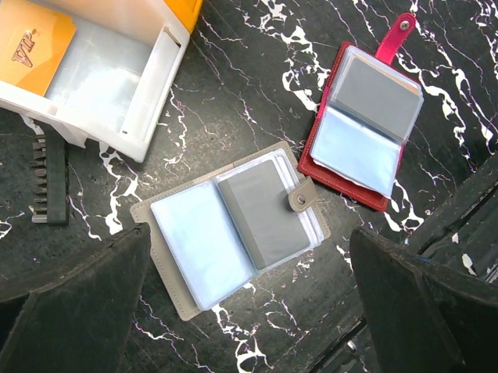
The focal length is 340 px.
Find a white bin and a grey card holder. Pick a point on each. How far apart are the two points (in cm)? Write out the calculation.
White bin: at (100, 105), depth ≈ 29.0 cm
Grey card holder: at (176, 260), depth ≈ 26.4 cm
Offset in the image plane ≈ 14.7 cm
Depth offset = 29.0 − 26.4 = 2.6 cm
Straight-line distance = √(offset in the image plane² + depth offset²) = √(14.7² + 2.6²) = 14.9 cm
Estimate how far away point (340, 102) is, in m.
0.335
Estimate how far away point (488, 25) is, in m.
0.430
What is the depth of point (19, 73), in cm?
27.1
